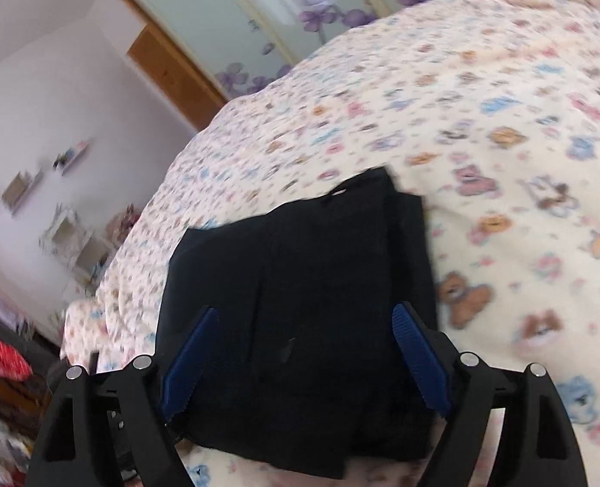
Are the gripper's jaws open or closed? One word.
Open
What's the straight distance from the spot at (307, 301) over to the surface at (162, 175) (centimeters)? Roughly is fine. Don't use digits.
Three hundred nine centimetres.
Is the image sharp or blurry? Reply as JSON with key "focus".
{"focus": "blurry"}
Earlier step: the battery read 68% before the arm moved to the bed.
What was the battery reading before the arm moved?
It was 68%
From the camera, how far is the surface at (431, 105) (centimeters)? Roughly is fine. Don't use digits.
Twenty-seven centimetres.
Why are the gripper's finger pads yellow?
The gripper's finger pads are blue, not yellow.
